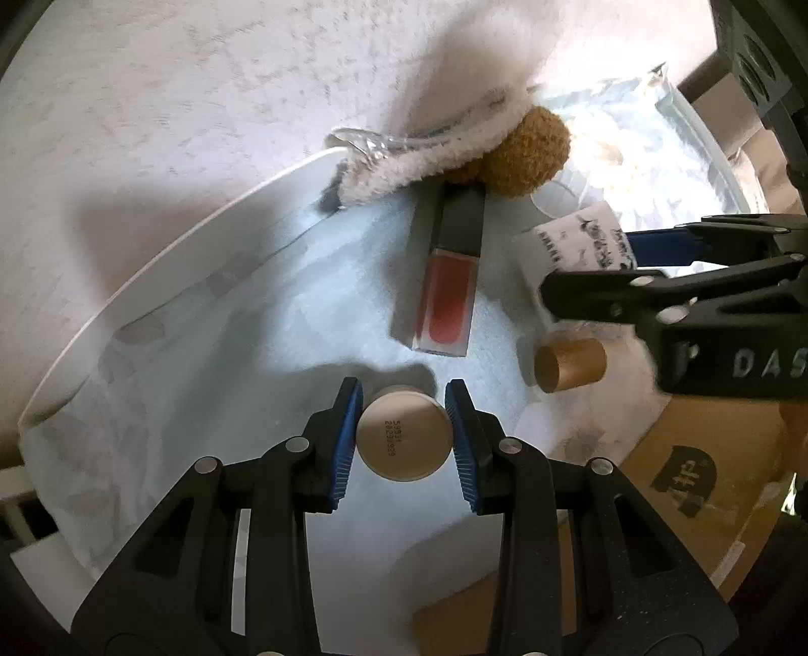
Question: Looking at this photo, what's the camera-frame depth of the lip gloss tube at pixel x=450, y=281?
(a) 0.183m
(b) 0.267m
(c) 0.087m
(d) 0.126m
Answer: d

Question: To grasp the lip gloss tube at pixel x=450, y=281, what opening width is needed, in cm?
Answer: 2.2cm

